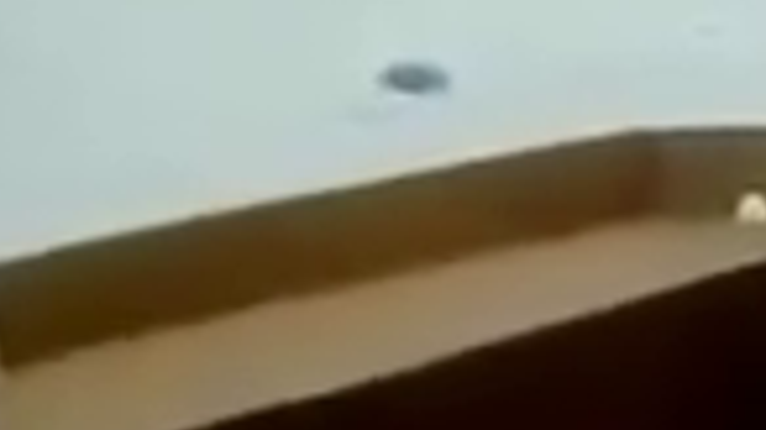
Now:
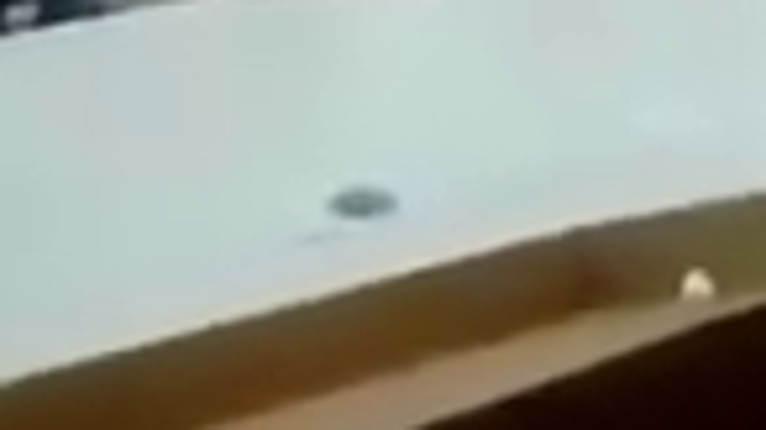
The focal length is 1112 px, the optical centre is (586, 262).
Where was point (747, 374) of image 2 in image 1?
out of view
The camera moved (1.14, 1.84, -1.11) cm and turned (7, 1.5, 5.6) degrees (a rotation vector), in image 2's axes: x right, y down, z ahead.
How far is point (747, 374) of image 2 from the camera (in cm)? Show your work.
In image 1: out of view, so can't triangulate
Depth ≈ 38.5 cm
